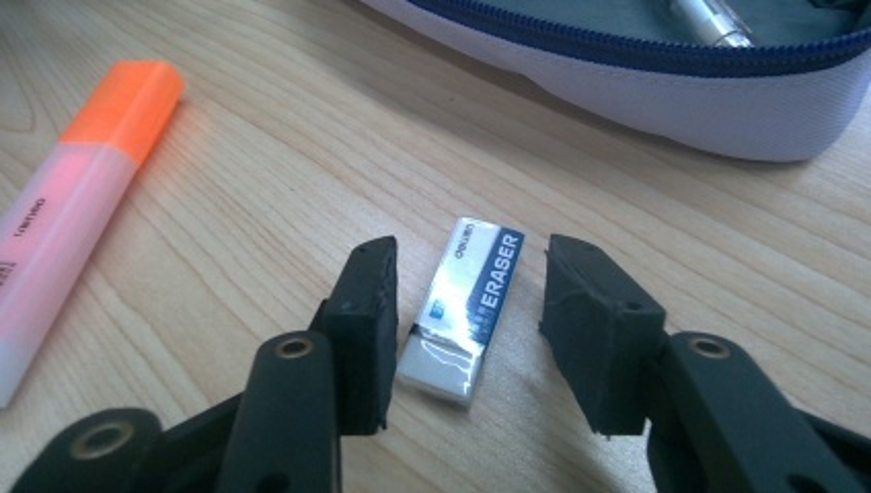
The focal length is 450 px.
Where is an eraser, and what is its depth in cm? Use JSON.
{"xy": [465, 305], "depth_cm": 10.3}
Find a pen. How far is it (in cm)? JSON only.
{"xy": [709, 21], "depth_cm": 13.7}
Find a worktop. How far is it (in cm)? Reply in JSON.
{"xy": [255, 155], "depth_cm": 14.9}
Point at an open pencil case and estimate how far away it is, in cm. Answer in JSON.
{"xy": [658, 83], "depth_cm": 10.9}
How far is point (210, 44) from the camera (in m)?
0.186
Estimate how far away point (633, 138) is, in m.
0.138
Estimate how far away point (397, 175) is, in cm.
13.9
